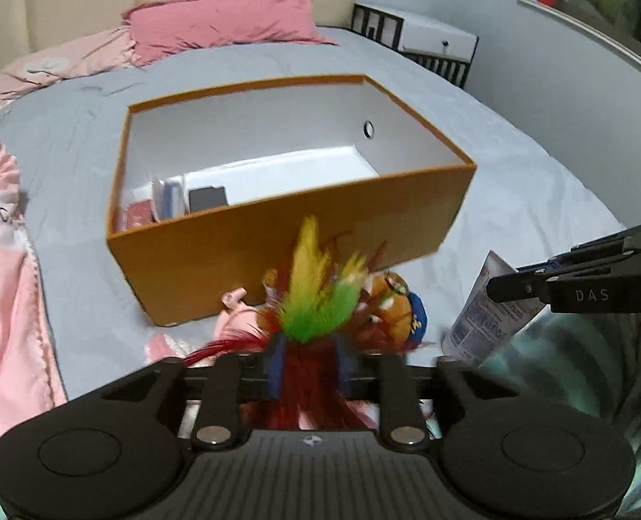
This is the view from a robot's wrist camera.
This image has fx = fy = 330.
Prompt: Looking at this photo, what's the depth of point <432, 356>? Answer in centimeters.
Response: Approx. 26.9 cm

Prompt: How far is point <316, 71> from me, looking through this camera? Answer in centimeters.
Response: Approx. 72.7 cm

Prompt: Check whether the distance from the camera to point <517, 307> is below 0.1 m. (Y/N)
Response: N

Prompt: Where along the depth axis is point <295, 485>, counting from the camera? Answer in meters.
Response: Approx. 0.047 m

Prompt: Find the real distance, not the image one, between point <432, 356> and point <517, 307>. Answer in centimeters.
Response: Approx. 9.9 cm

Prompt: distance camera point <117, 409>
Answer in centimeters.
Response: Approx. 6.0 cm

